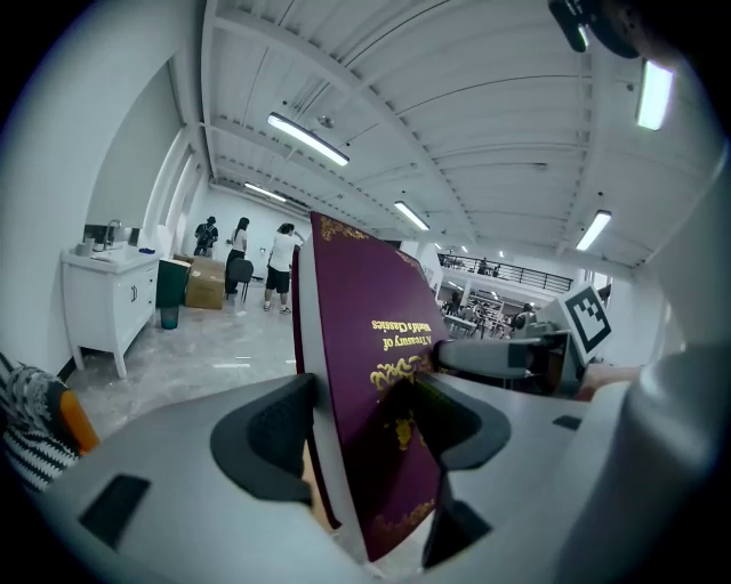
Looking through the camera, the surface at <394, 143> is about 1.80m away.
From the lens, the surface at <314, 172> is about 2.74m away.
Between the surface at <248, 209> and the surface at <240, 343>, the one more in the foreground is the surface at <240, 343>.
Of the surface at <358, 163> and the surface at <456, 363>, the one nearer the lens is the surface at <456, 363>.
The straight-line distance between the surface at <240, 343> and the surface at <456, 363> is 2.20m.
